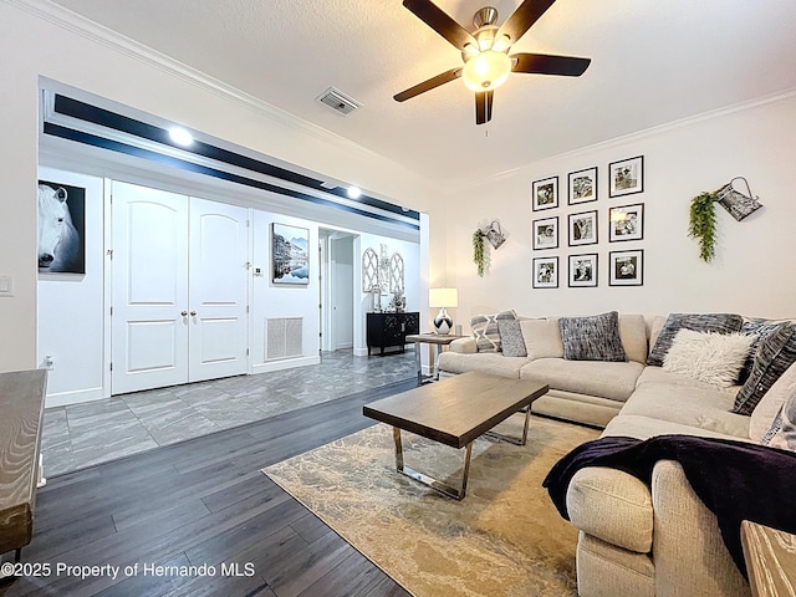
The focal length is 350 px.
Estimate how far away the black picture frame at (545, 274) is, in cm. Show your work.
Endpoints: (545, 257), (545, 288)
Actual size ~ 37.1 cm
Apparent size = 288 - 257 = 31 px
Distance = focal length * actual size / apparent size = 350 * 37.1 / 31 = 418.9 cm
